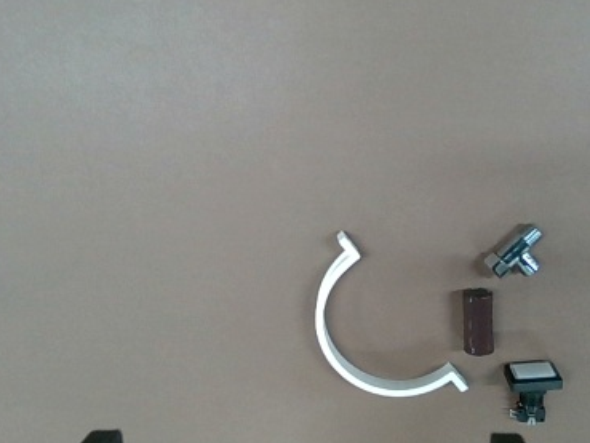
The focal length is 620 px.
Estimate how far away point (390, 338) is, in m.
0.629
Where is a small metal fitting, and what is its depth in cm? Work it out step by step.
Pixel: (512, 258)
Edge pixels: (499, 276), (541, 234)
Span in pixels = √((541 - 499)² + (276 - 234)²) = 59 px
Real span ≈ 5.6 cm
Distance from the camera = focal length × real span / span in pixels = 620 × 5.6 / 59 = 58.8 cm
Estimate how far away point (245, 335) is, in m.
0.628
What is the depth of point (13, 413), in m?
0.645
